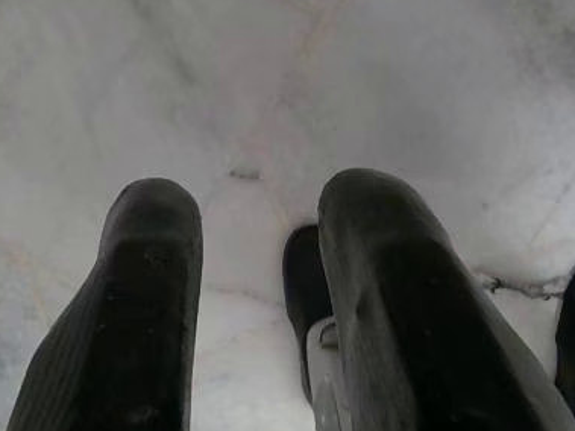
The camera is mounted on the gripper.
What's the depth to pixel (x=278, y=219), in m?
0.660 metres

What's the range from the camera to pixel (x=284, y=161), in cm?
65.7 centimetres

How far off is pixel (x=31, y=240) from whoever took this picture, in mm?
650 millimetres

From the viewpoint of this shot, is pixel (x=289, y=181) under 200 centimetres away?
Yep

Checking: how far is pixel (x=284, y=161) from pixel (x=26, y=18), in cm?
32.2 centimetres

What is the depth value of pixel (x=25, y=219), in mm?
649 millimetres

